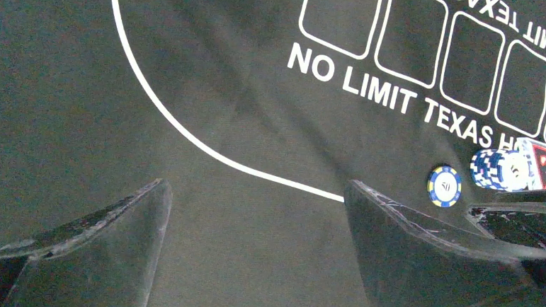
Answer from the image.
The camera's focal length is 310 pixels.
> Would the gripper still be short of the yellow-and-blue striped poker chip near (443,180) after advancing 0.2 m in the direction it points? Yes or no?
no
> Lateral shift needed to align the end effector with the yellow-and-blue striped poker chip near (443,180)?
right 0.182 m
